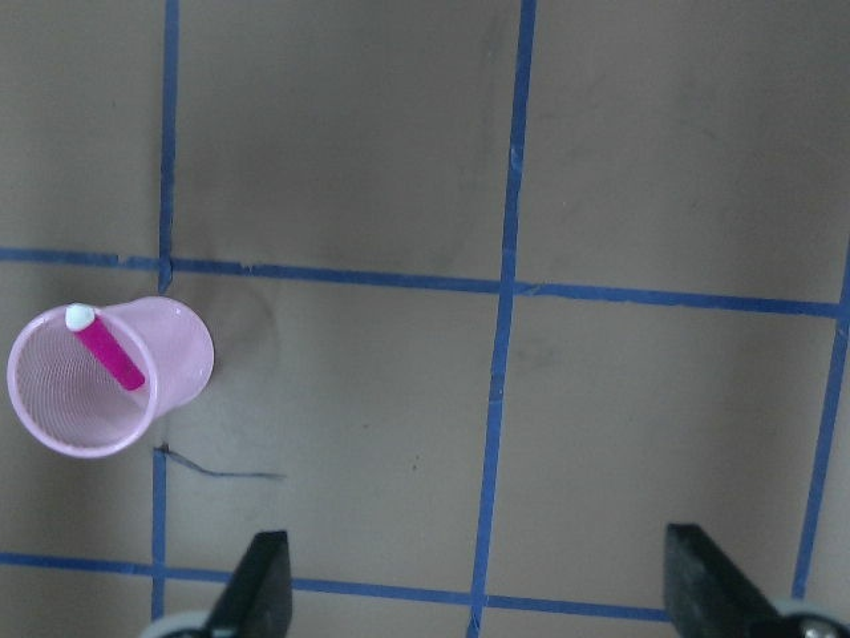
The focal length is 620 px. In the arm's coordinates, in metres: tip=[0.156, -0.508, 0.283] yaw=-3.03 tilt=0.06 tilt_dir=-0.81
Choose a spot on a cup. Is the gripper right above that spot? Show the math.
Cup: pixel (69, 402)
Where the gripper would land: (460, 372)
Error right in the picture ≈ -0.252 m
Error up in the picture ≈ -0.004 m
Picture right, in the arm's axes = (cos(yaw), sin(yaw)) = (cos(-3.03), sin(-3.03)) = (-0.994, -0.111)
Picture up, in the arm's axes = (-sin(yaw), cos(yaw)) = (0.111, -0.994)
Move = error right × picture right + error up × picture up = -0.252 × (-0.994, -0.111) + (-0.004) × (0.111, -0.994) = (0.250, 0.032) m
Goal = tip + move = (0.156, -0.508) + (0.250, 0.032) = (0.406, -0.476) m
Distance to move = √(0.250² + 0.032²) = 0.252 m
Lined up (within 0.02 m)? 0.252 ≥ 0.02, so no
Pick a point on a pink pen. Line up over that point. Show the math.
Pink pen: pixel (86, 326)
Where the gripper would land: (460, 372)
Error right in the picture ≈ -0.203 m
Error up in the picture ≈ 0.048 m
Picture right, in the arm's axes = (cos(yaw), sin(yaw)) = (cos(-3.03), sin(-3.03)) = (-0.994, -0.111)
Picture up, in the arm's axes = (-sin(yaw), cos(yaw)) = (0.111, -0.994)
Move = error right × picture right + error up × picture up = -0.203 × (-0.994, -0.111) + 0.048 × (0.111, -0.994) = (0.207, -0.025) m
Goal = tip + move = (0.156, -0.508) + (0.207, -0.025) = (0.363, -0.533) m
Distance to move = √(0.207² + (-0.025)²) = 0.209 m
Already lined up (within 0.02 m)? 0.209 ≥ 0.02, so no
